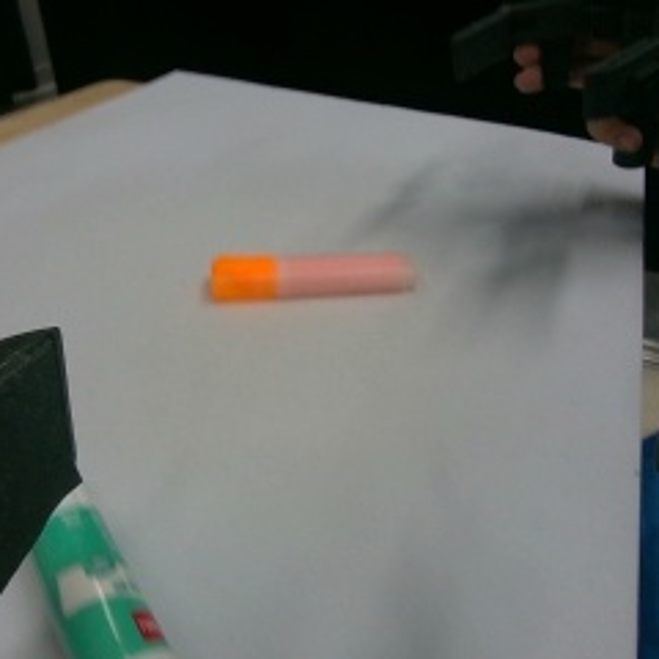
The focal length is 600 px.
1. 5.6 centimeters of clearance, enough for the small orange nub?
yes
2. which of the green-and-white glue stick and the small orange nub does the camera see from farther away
the small orange nub
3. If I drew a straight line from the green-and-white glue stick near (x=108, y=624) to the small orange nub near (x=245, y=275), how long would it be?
around 19.7 centimeters
